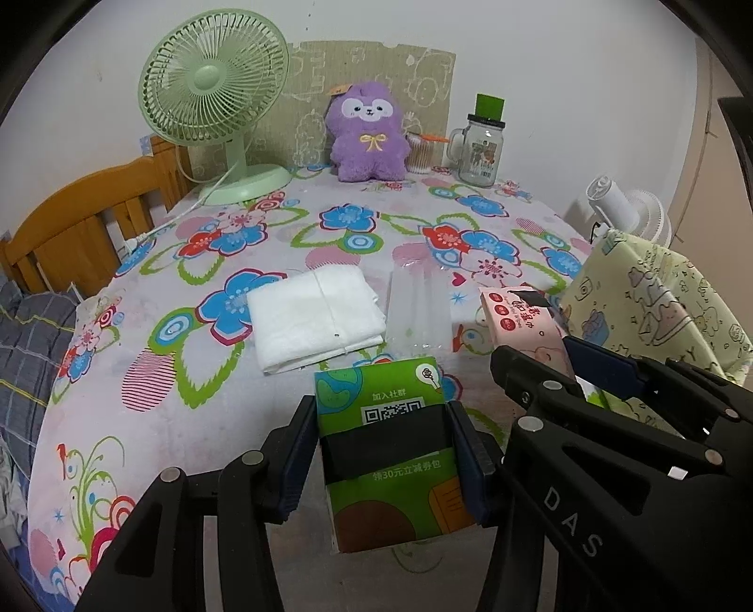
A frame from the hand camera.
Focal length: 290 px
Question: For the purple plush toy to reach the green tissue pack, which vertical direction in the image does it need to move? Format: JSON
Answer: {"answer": "down"}

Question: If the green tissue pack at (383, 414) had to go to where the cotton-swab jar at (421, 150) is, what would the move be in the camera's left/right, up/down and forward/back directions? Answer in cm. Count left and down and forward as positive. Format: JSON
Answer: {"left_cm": -7.9, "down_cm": -37.4, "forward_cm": 37.4}

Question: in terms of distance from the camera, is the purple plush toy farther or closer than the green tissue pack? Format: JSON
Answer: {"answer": "farther"}

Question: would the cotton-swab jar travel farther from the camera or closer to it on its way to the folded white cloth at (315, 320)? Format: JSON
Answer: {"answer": "closer"}

